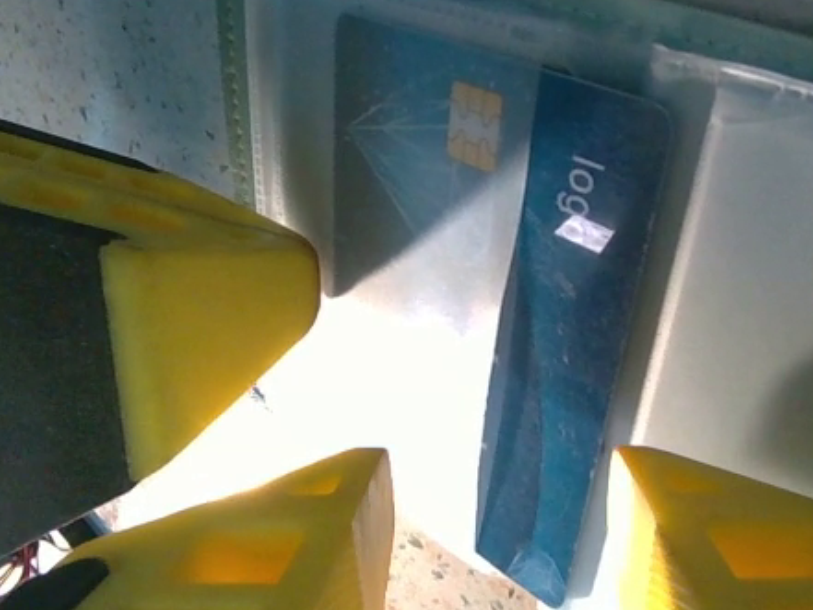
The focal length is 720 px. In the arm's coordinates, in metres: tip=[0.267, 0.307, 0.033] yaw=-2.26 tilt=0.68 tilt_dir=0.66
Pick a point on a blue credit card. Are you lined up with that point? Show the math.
Blue credit card: at (570, 356)
Where the gripper would land, going straight down: (572, 421)
Offset right in the picture ≈ 0.000 m
Offset up in the picture ≈ 0.010 m
Picture right, in the arm's axes = (cos(yaw), sin(yaw)) = (cos(-2.26), sin(-2.26)) = (-0.636, -0.772)
Picture up, in the arm's axes = (-sin(yaw), cos(yaw)) = (0.772, -0.636)
Move = offset right * picture right + offset up * picture up = 0.000 * (-0.636, -0.772) + 0.010 * (0.772, -0.636) = (0.008, -0.006) m
Target = tip + move = (0.267, 0.307) + (0.008, -0.006) = (0.275, 0.301) m
Length of the move = sqrt(0.008^2 + (-0.006)^2) = 0.010 m
Lined up (within 0.02 m)? 0.010 < 0.02, so yes
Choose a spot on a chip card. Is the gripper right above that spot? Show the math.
Chip card: at (423, 153)
Where the gripper would land, going straight down: (572, 421)
Offset right in the picture ≈ -0.029 m
Offset up in the picture ≈ 0.036 m
Picture right, in the arm's axes = (cos(yaw), sin(yaw)) = (cos(-2.26), sin(-2.26)) = (-0.636, -0.772)
Picture up, in the arm's axes = (-sin(yaw), cos(yaw)) = (0.772, -0.636)
Move = offset right * picture right + offset up * picture up = -0.029 * (-0.636, -0.772) + 0.036 * (0.772, -0.636) = (0.046, -0.001) m
Target = tip + move = (0.267, 0.307) + (0.046, -0.001) = (0.313, 0.306) m
Length of the move = sqrt(0.046^2 + (-0.001)^2) = 0.046 m
Lined up (within 0.02 m)? 0.046 >= 0.02, so no
